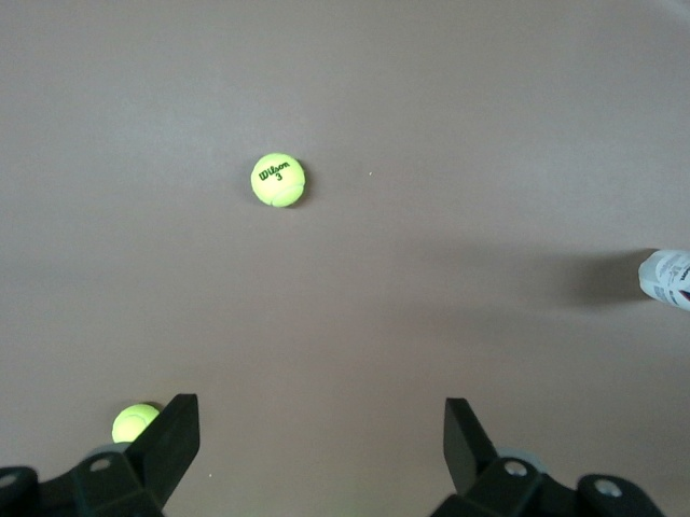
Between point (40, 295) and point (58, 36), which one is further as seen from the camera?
point (40, 295)

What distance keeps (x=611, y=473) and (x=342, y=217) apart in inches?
22.87

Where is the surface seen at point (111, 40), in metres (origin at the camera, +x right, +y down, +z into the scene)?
(-0.317, -0.299, 0.555)

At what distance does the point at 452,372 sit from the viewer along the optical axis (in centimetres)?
62.6

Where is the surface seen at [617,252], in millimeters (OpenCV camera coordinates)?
(384, -15, 592)

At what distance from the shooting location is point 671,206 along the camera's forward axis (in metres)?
0.580

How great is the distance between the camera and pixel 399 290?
607 millimetres

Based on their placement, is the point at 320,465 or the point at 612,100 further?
the point at 320,465

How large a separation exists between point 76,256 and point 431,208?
0.520m

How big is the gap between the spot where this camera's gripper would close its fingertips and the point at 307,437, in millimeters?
531

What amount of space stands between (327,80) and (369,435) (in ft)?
1.722

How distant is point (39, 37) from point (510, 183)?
2.187 feet

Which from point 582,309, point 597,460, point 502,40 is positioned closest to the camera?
point 502,40

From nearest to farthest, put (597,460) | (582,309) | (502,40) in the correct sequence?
(502,40), (582,309), (597,460)

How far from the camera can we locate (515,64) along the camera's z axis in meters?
0.551

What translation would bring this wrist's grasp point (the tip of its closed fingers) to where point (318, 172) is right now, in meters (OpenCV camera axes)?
(-0.031, -0.188, 0.416)

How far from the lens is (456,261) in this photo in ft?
1.962

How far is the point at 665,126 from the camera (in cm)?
56.1

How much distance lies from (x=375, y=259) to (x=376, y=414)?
0.792 feet

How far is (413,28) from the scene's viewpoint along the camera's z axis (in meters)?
0.545

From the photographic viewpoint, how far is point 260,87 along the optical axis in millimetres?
562

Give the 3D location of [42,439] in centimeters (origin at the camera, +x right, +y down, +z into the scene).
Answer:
(-48.7, 28.2, 65.9)

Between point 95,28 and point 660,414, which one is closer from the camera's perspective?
point 95,28

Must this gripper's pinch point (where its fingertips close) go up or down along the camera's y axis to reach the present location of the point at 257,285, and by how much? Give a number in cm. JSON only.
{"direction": "up", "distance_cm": 2.9}

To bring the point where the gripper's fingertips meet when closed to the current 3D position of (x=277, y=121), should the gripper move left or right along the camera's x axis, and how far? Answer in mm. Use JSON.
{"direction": "left", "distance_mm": 86}

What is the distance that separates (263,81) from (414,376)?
473 mm

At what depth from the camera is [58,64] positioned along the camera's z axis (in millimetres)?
561
